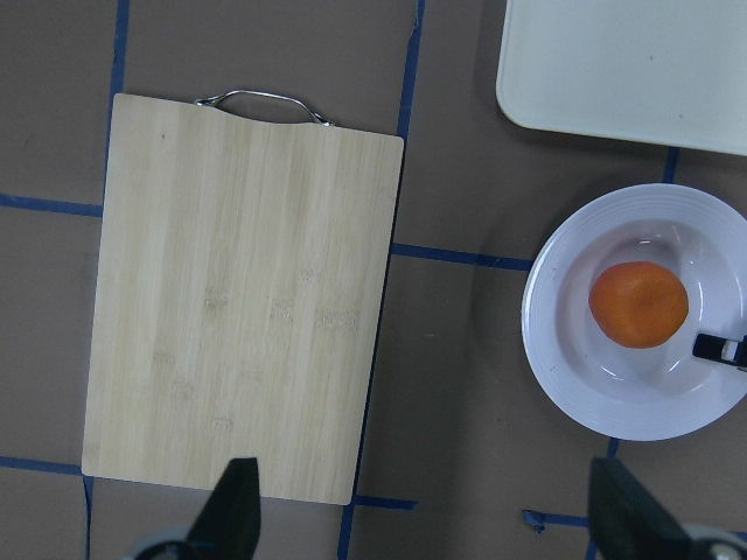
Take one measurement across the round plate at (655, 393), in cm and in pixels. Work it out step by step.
Actual size ≈ 22.5 cm
Edge pixels: (634, 187), (634, 439)
Size in the image = 439 - 187 = 252 px
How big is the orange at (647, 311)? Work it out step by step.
Actual size ≈ 7.2 cm
Edge pixels: (606, 270), (671, 335)
Size in the image = sqrt((671 - 606)^2 + (335 - 270)^2) = 92 px
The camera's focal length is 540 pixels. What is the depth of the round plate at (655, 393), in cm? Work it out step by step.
Distance from the camera = focal length * actual size / size in the image = 540 * 22.5 / 252 = 48.2 cm
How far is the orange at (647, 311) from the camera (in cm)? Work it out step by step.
Distance from the camera = focal length * actual size / size in the image = 540 * 7.2 / 92 = 42.3 cm
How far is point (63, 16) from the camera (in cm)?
44.4
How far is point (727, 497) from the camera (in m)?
0.530
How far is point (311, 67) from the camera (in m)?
0.458
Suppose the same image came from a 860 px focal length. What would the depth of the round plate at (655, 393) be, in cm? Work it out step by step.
Distance from the camera = focal length * actual size / size in the image = 860 * 22.5 / 252 = 76.8 cm
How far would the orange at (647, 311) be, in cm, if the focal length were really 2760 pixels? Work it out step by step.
Distance from the camera = focal length * actual size / size in the image = 2760 * 7.2 / 92 = 216.0 cm
